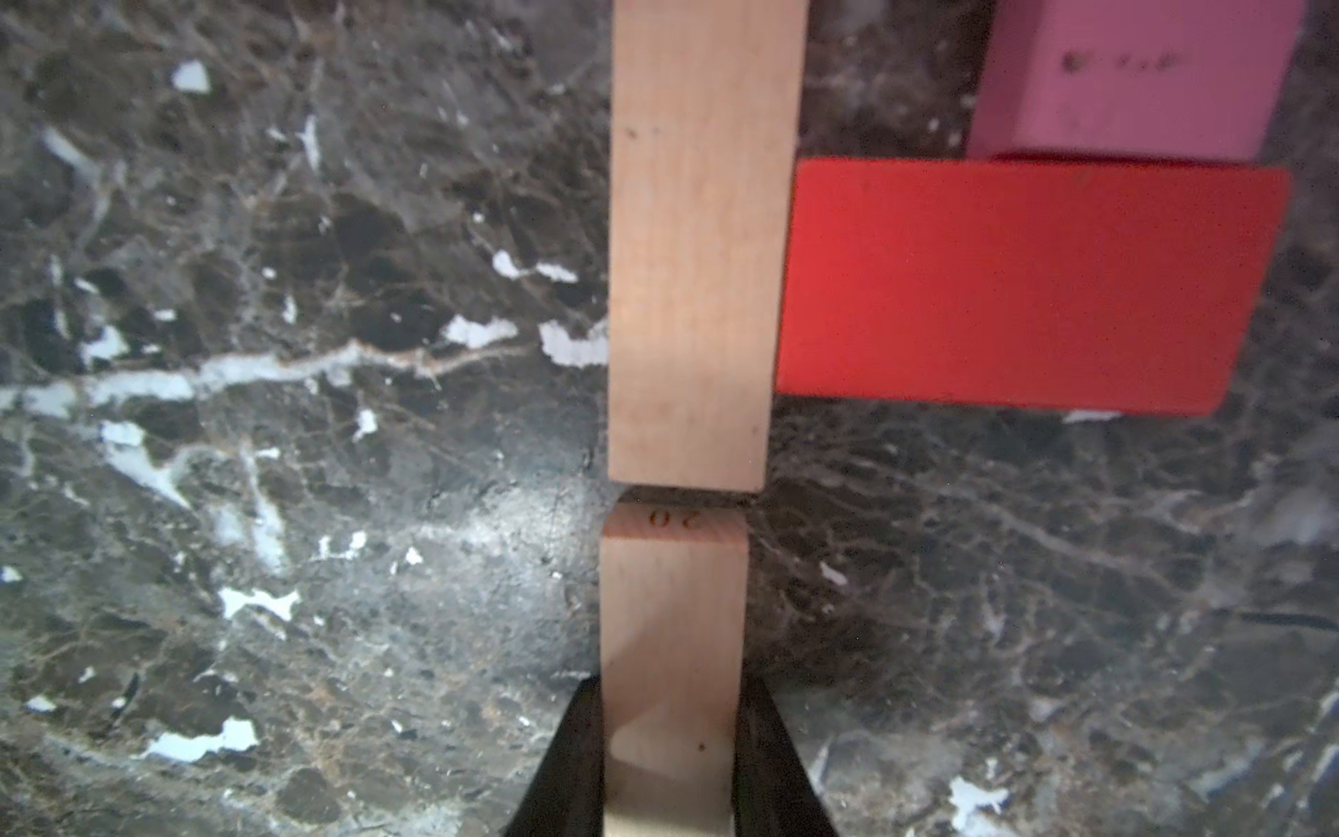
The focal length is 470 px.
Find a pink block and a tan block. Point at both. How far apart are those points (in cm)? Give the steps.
Pink block: pixel (1137, 73), depth: about 5.7 cm
Tan block: pixel (694, 238), depth: about 6.5 cm
Difference in the image plane: about 5.5 cm
Depth difference = 6.5 - 5.7 = 0.8 cm
Distance = sqrt(difference in the image plane^2 + depth difference^2) = sqrt(5.5^2 + 0.8^2) = 5.6 cm
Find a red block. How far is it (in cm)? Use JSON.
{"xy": [1015, 289], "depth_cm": 6.3}
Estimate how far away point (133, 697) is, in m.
0.11
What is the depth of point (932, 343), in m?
0.07
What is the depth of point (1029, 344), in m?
0.06
